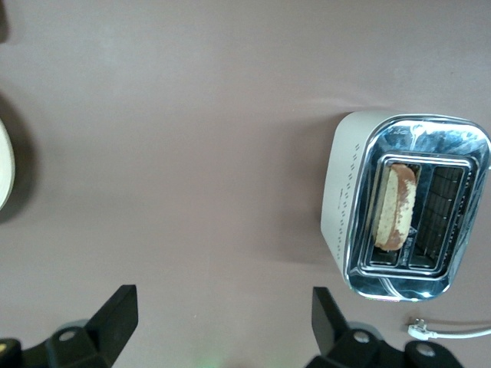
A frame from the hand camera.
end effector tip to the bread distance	251 mm
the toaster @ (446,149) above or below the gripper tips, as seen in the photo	above
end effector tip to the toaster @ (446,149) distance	321 mm
